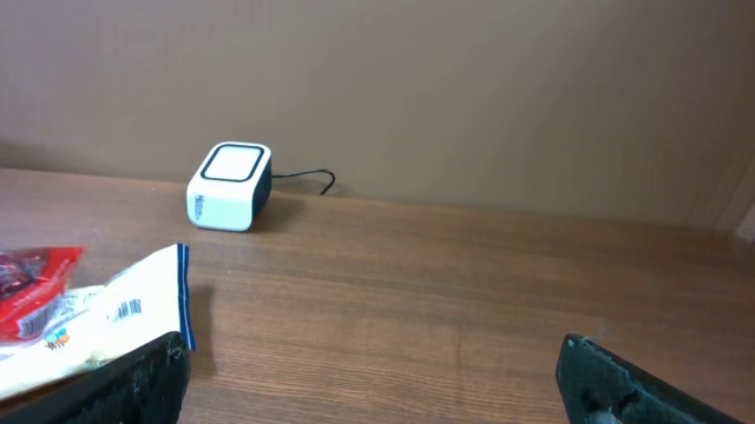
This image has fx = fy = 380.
> What is the 3D position of the white barcode scanner relative to the camera, given as x, y, z in centimeters with axes x forward, y right, z up?
(49.3, -18.6, 3.0)
> Report the 3D vector pointing from the gripper's fingertips to the printed barcode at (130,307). Axes: x forward, y right, z up. Units: centimeters.
(20.7, -19.3, -4.3)
